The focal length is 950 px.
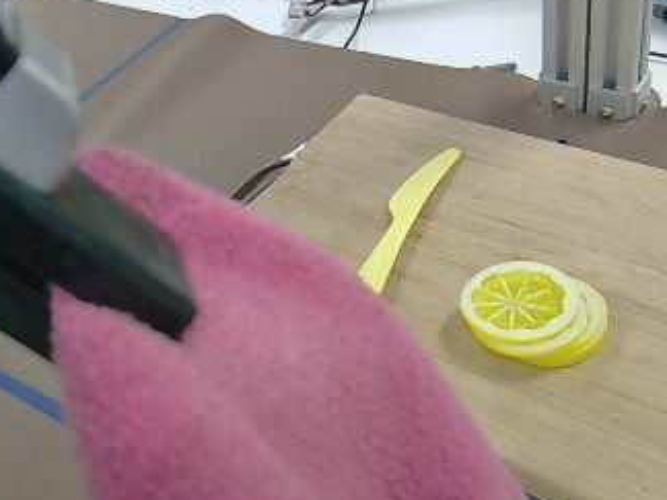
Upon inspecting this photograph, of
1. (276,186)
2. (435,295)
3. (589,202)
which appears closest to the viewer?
(435,295)

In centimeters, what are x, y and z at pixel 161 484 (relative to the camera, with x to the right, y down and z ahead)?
(-2.0, 2.8, 11.1)

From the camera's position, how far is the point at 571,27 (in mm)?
634

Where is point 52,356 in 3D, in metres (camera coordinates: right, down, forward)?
(-0.038, 0.014, 0.126)

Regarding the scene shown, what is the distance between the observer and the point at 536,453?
1.503ft

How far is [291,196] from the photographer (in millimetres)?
630

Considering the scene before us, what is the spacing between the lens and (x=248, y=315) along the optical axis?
0.143 m

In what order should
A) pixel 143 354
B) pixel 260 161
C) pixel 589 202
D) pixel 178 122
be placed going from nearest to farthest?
pixel 143 354, pixel 589 202, pixel 260 161, pixel 178 122

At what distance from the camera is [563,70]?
0.661 m

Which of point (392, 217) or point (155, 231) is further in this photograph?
point (392, 217)

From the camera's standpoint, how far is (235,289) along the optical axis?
146 millimetres

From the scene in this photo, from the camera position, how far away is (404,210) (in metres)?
0.594

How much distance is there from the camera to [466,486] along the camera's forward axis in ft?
0.493

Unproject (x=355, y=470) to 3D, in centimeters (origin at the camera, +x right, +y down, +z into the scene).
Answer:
(0.3, 3.2, 14.0)

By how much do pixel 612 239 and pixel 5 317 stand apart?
48.1 centimetres

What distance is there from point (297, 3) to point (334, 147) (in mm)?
481

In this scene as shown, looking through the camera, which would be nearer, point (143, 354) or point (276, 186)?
point (143, 354)

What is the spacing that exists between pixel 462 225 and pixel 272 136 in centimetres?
19.0

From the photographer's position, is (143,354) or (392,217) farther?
(392,217)

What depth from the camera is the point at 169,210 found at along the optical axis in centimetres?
15.0

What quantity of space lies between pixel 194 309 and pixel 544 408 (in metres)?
0.369

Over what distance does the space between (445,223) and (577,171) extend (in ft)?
0.297

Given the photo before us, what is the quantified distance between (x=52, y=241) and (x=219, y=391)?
0.030 m
